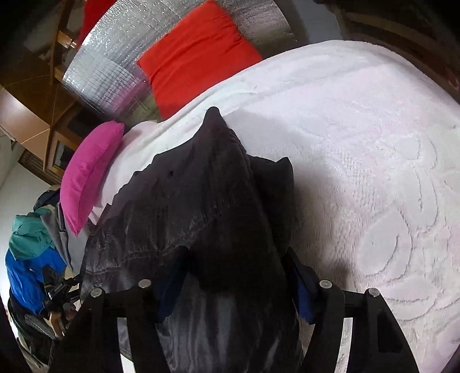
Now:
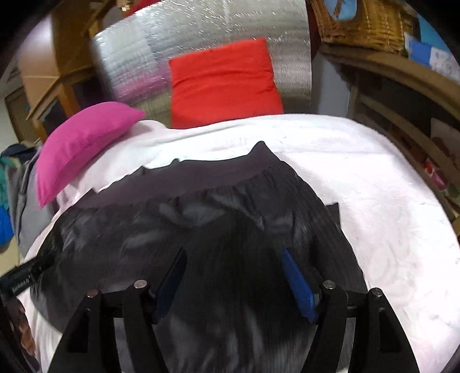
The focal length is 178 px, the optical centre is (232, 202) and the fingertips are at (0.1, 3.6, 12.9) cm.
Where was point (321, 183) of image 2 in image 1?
[288, 129]
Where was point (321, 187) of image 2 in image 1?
[287, 134]
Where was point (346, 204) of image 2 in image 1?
[322, 151]
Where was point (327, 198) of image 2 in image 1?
[293, 149]
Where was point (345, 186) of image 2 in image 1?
[322, 122]
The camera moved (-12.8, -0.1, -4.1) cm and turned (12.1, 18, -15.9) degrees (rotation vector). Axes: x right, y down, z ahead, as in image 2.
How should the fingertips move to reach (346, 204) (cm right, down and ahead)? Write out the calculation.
In image 1: (322, 151)
Lens distortion: too large to triangulate
Estimated depth ≈ 22.1 cm
Right of the camera ≈ 16.6 cm
Down from the camera ≈ 0.3 cm
From the fingertips = (right, down, depth) - fingertips = (16.6, 0.3, 22.1) - (0.1, 3.6, 12.9) = (16.5, -3.3, 9.2) cm
Would closing now pinch that exact spot? no
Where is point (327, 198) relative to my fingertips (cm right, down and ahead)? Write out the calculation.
In image 1: (293, 149)
Lens distortion: too large to triangulate
Estimated depth ≈ 23.4 cm
Right of the camera ≈ 13.9 cm
Down from the camera ≈ -0.6 cm
From the fingertips = (right, down, depth) - fingertips = (13.9, -0.6, 23.4) - (0.1, 3.6, 12.9) = (13.8, -4.2, 10.5) cm
Would closing now pinch that exact spot? no
